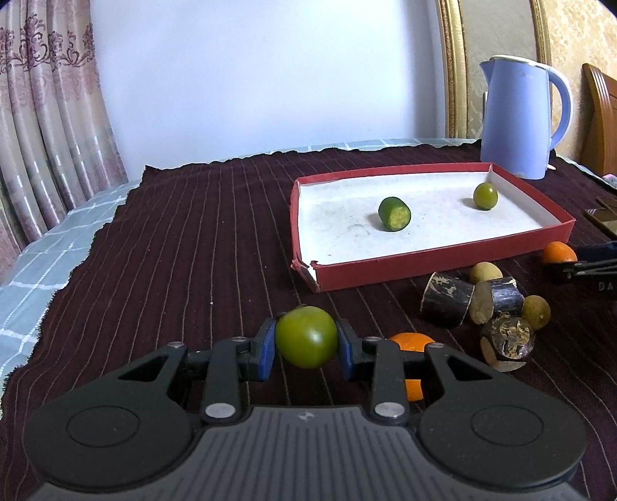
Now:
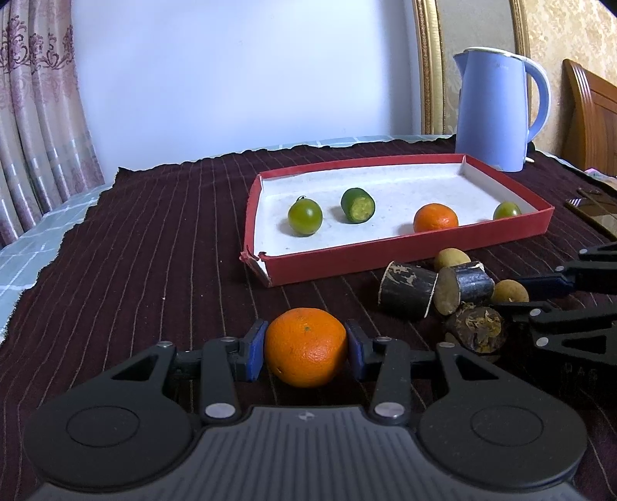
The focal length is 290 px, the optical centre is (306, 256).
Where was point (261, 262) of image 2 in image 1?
[312, 270]
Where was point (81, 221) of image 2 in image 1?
[111, 219]
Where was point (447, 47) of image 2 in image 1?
[470, 50]
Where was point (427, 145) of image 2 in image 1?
[453, 150]
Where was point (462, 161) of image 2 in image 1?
[488, 169]
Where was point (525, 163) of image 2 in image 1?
[547, 170]
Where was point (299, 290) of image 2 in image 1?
[344, 296]
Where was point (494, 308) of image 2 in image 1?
[525, 320]
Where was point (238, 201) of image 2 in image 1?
[275, 205]
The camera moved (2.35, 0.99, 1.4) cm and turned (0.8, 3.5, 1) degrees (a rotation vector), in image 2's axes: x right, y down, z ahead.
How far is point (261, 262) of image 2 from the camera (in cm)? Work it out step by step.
Same point in image 1: (312, 270)
Lens distortion: small
With the camera's turn undone = (312, 270) rotated by (-0.8, -3.5, -1) degrees = (295, 274)
Parallax in x = 295 - 261 = 34 px
Pixels from centre = 295 - 306 = -11 px
Depth = (focal length · move right - pixels from centre · move ahead) / parallax = (290 · 2.35 - (-11) · 1.4) / 34 = (681.5 - (-15.4)) / 34 = 696.9 / 34 = 20.5 cm
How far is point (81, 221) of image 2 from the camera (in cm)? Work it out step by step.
Same point in image 1: (111, 219)
Lens distortion: too large to triangulate
Estimated depth ≈ 43.9 cm
